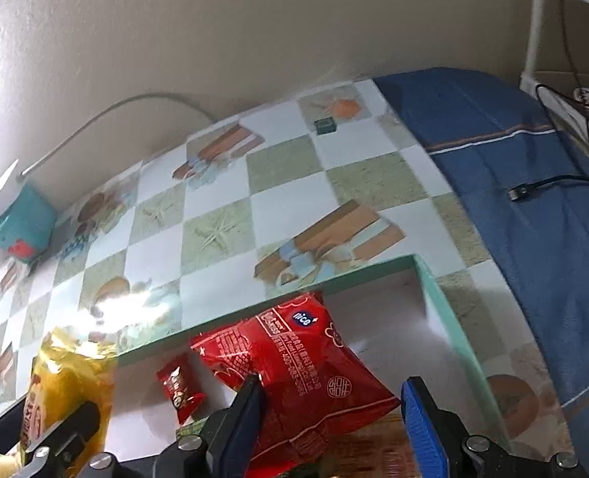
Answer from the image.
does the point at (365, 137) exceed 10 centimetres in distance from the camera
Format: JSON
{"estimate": true}
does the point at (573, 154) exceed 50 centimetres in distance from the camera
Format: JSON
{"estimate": false}
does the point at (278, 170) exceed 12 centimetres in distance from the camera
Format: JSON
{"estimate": true}
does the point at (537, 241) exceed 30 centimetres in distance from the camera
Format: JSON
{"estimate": false}
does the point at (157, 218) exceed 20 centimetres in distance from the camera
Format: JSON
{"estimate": true}
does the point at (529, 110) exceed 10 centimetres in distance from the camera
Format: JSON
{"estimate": true}
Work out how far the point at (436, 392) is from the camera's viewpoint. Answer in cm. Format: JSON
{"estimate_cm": 13.9}
